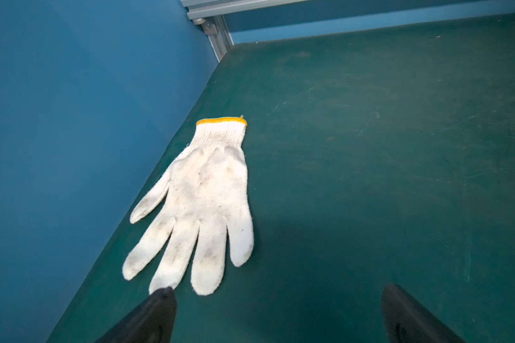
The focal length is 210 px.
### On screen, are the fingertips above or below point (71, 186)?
Below.

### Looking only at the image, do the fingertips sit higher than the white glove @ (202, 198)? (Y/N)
N.

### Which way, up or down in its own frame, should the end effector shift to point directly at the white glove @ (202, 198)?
Down.

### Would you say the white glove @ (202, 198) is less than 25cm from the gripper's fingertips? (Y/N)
Y.

